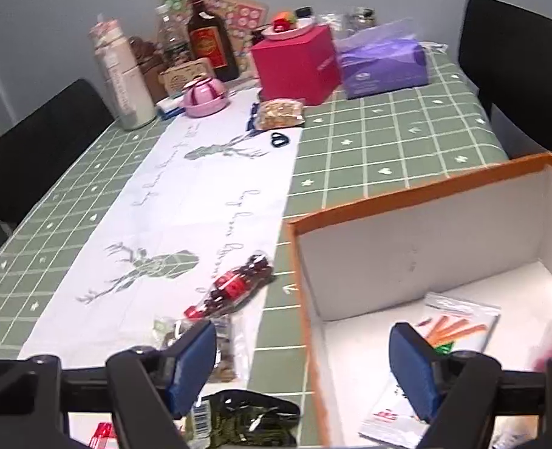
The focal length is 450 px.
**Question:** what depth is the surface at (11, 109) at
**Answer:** That's 1247 mm.

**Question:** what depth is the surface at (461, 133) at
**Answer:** That's 570 mm.

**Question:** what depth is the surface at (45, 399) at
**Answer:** That's 73 mm.

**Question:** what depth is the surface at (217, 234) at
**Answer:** That's 539 mm.

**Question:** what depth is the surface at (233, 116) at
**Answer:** That's 841 mm.

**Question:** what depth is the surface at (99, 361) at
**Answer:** That's 419 mm.

